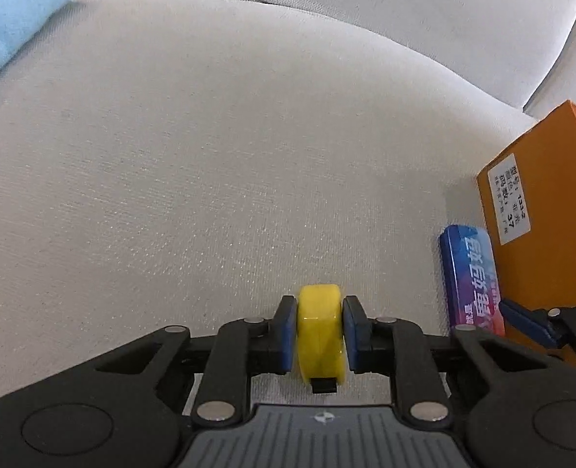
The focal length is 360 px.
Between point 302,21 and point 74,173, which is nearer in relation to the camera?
point 74,173

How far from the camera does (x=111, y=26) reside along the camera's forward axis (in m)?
0.248

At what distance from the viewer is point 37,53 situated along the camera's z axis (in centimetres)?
21.6

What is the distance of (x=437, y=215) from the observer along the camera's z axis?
264 mm

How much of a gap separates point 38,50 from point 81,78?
6.0 cm

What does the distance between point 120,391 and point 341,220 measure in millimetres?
191

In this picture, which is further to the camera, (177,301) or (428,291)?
(428,291)

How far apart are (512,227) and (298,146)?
172 mm

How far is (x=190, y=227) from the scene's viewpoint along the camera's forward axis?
20.8 cm

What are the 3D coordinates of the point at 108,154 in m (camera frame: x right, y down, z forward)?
(-0.114, -0.048, 0.208)

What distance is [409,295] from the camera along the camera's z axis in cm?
23.0

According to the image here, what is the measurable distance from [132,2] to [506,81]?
0.476m

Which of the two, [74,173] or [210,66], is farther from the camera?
[210,66]

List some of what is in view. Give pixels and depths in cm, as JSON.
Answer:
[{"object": "yellow tape measure", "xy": [321, 334], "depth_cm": 13.3}, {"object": "pale sofa seat", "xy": [206, 167], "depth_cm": 22.6}, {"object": "orange box", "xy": [551, 225], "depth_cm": 20.6}]

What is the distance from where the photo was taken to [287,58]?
0.943 ft

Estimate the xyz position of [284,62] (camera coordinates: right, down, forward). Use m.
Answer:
(-0.005, -0.143, 0.284)

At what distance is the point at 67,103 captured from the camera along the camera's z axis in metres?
0.211

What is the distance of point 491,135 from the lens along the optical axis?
0.336 metres
